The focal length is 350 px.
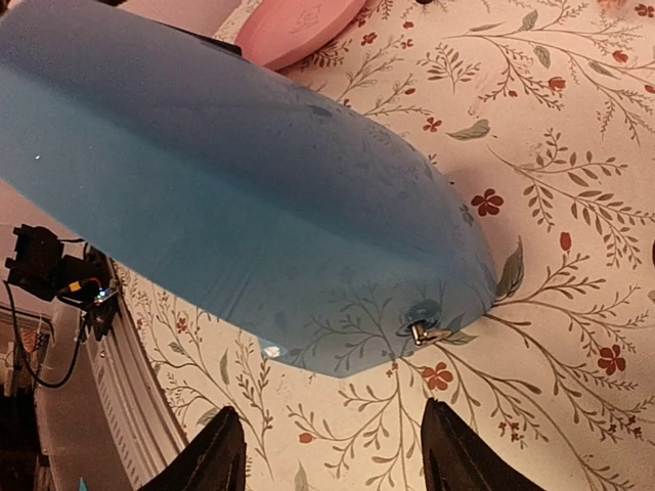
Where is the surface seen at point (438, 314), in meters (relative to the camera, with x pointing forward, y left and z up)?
(0.140, -0.046, -0.030)

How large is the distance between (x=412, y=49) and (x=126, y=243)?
0.255 meters

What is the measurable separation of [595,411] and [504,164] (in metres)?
0.138

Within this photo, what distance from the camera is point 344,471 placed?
17.1cm

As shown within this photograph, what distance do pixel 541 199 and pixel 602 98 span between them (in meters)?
0.079

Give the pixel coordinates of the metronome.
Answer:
(235, 194)

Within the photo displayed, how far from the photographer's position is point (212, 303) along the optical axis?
3.87 inches

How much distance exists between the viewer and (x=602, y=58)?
5.96 inches

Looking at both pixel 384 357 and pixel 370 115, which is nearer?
pixel 384 357

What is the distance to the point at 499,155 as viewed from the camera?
0.587 ft

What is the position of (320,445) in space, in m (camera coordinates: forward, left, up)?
(0.185, 0.005, -0.121)

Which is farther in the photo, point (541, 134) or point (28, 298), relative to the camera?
point (28, 298)

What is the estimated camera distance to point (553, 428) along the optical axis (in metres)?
0.122

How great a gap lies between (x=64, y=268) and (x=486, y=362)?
1.670 feet

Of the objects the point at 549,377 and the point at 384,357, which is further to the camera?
the point at 384,357

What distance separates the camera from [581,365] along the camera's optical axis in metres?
0.124

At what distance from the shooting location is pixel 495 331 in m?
0.154

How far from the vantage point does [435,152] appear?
0.205 m
